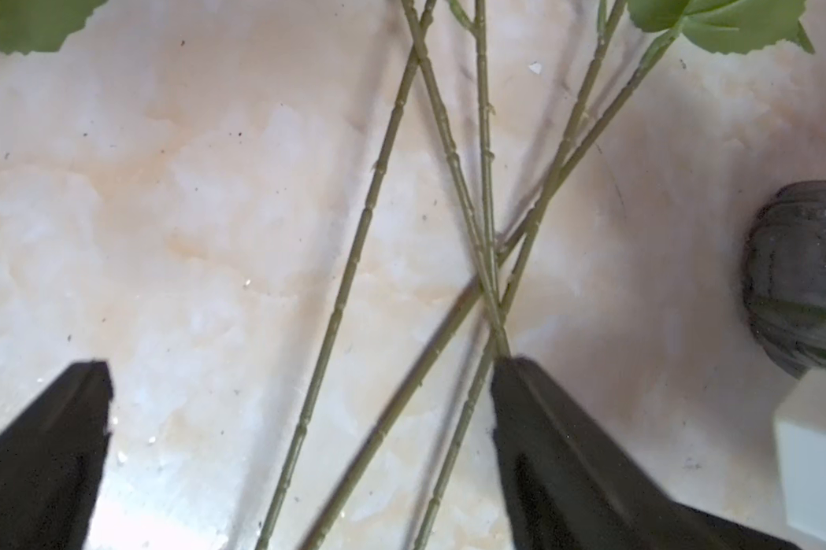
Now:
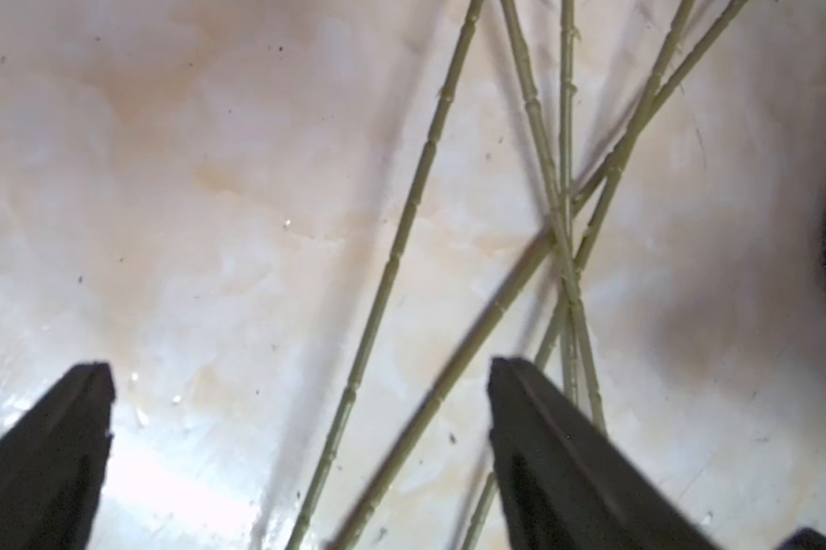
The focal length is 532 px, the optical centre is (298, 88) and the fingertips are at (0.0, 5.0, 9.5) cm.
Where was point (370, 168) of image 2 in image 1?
[319, 232]
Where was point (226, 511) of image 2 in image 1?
[195, 540]
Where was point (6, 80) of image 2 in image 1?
[9, 173]
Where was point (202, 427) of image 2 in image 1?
[174, 465]
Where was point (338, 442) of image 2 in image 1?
[292, 473]
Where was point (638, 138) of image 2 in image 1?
[554, 196]
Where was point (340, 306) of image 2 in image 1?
[295, 353]
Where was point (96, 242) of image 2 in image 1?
[82, 305]
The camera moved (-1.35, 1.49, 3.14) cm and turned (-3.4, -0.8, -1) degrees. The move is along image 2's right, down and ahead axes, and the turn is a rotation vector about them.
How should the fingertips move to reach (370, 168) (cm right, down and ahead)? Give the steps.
Same point in image 1: (319, 232)
Lens distortion: small
With the camera's turn undone = (319, 232) rotated by (3.4, 0.8, 1) degrees = (324, 199)
Shift in x = 324 - 370 = -46 px
Pixels from centre = 324 - 298 = 26 px
Depth = (focal length * move right - pixels from centre * move ahead) / shift = (532 * (-1.35) - 26 * 3.14) / (-46) = (-718.2 - 81.64) / (-46) = -799.84 / (-46) = 17.4 cm
Right of the camera = (x - centre x) * depth / focal length = (370 - 298) * 17.4 / 532 = 2.4 cm
Down from the camera = (y - centre y) * depth / focal length = (168 - 88) * 17.4 / 532 = 2.6 cm
From the fingertips = (right, down, depth) - fingertips = (2.4, 2.6, 17.4) - (0.0, 5.0, 9.5) = (2.4, -2.4, 7.9) cm
Is that point where the fingertips would close? no
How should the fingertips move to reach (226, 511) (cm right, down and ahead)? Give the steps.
Same point in image 1: (195, 540)
Lens distortion: small
With the camera's turn undone = (195, 540) rotated by (3.4, 0.8, 1) degrees = (200, 485)
Shift in x = 200 - 226 = -26 px
Pixels from centre = 200 - 298 = -98 px
Depth = (focal length * move right - pixels from centre * move ahead) / shift = (532 * (-1.35) - (-98) * 3.14) / (-26) = (-718.2 - (-307.72)) / (-26) = -410.48 / (-26) = 15.8 cm
Right of the camera ~ -2.2 cm
Down from the camera ~ 11.8 cm
From the fingertips = (right, down, depth) - fingertips = (-2.2, 11.8, 15.8) - (0.0, 5.0, 9.5) = (-2.2, 6.8, 6.3) cm
Is that point where the fingertips would close? no
